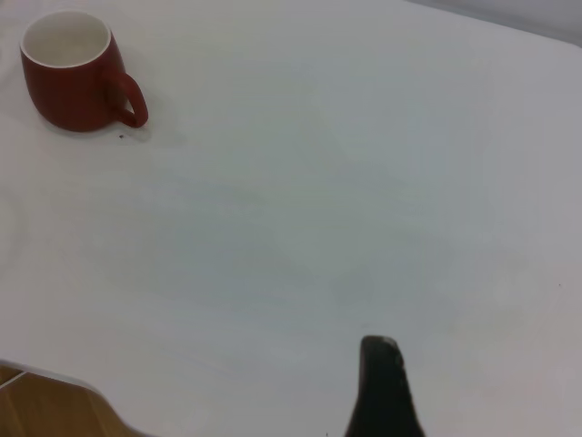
Pixel (346, 185) is how far from the camera?

Looking through the camera, pixel (346, 185) is about 565mm away.

Can you tell how far the red cup seen at (68, 86) is from the camera?

The distance from the camera to the red cup seen at (68, 86) is 510mm.

what depth is pixel (279, 130) at

The image puts pixel (279, 130) at a depth of 593mm.

Is pixel (139, 230) more than 300mm from where the picture was taken?

Yes

How far does pixel (56, 379) lie from the point of view of this shot?

Pixel (56, 379) sits 446mm from the camera.

is pixel (328, 338) behind pixel (496, 69) depth-wise

No

Distance of pixel (539, 390) from the lens?

Seen from the camera, pixel (539, 390) lies at a depth of 473mm.

